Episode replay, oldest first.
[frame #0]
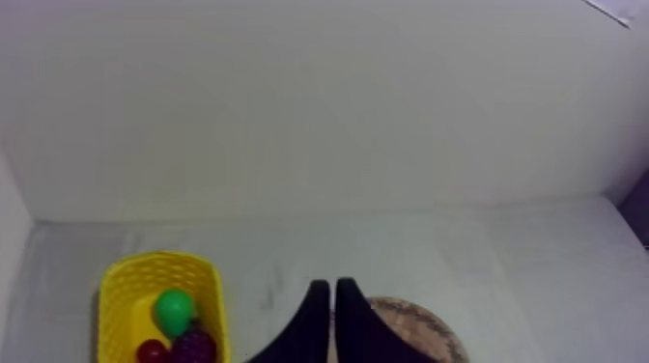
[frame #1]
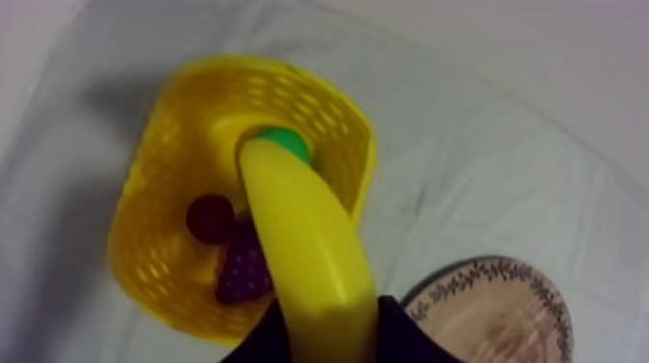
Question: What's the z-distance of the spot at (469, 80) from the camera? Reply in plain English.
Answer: Depth: 47.4 cm.

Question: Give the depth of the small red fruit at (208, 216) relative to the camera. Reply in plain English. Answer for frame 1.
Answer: Around 36.1 cm.

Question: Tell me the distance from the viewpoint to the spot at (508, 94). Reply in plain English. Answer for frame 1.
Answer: 47.3 cm.

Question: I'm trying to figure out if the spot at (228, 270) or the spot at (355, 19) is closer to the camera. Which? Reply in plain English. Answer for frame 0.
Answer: The spot at (355, 19), by the look of it.

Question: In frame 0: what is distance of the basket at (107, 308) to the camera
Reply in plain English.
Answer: Roughly 45.7 cm.

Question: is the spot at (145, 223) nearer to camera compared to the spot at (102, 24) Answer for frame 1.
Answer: Yep.

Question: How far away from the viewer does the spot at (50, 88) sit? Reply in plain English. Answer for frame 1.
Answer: I'd say 37.3 cm.

